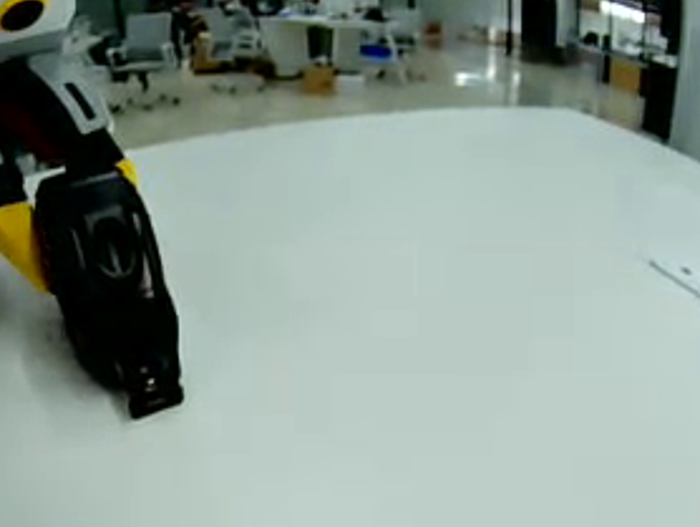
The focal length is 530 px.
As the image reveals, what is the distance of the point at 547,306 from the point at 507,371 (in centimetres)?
7.3

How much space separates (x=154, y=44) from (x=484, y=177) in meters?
5.004

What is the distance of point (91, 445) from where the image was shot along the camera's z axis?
18.7 centimetres

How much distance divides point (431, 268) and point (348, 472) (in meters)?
0.169

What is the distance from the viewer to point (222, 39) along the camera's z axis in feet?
16.283

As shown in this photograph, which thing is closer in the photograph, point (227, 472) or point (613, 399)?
point (227, 472)

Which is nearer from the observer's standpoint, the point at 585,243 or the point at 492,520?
the point at 492,520

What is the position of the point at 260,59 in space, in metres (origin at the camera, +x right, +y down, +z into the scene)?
(-0.750, -1.980, 4.869)

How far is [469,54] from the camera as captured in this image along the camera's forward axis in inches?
211.12

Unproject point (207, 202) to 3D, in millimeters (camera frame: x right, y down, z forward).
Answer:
(-113, -50, 418)

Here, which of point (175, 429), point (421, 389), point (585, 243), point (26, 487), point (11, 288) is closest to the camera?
point (26, 487)

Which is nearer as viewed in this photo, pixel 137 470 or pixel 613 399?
pixel 137 470

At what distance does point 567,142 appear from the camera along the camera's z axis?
668 mm

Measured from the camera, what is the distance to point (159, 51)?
4.668 m

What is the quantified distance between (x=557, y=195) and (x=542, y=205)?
4.1 cm

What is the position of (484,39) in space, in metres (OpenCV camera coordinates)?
(1.687, -2.523, 5.639)

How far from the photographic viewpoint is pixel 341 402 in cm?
22.4

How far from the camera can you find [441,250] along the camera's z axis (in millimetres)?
355

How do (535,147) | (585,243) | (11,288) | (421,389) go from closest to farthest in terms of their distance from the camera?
(421,389) < (11,288) < (585,243) < (535,147)

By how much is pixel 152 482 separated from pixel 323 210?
10.55 inches

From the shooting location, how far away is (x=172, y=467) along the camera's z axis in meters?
0.183

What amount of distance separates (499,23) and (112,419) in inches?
252.37

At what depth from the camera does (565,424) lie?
21.7 cm
